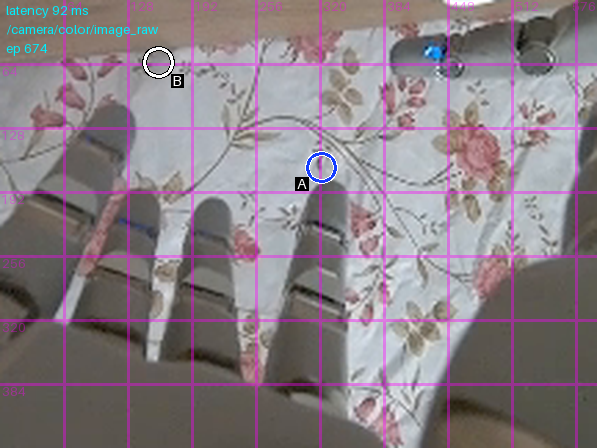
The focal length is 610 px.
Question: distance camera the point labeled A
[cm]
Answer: around 60.7 cm

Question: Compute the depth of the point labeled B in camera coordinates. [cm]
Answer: around 56.6 cm

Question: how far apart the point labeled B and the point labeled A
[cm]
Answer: around 18.1 cm

